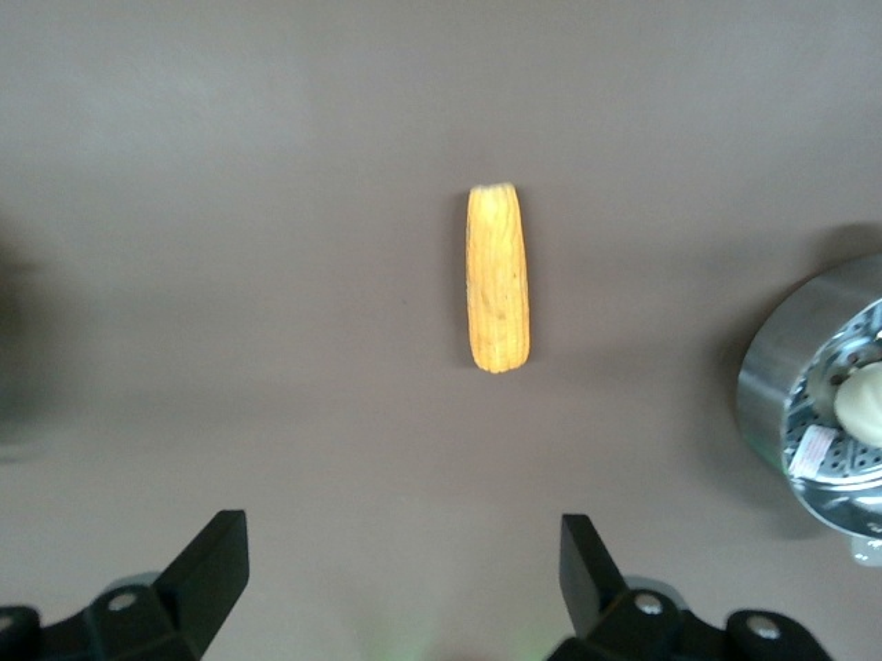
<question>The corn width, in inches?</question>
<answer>1.8</answer>
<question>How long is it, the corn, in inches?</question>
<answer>5.9</answer>
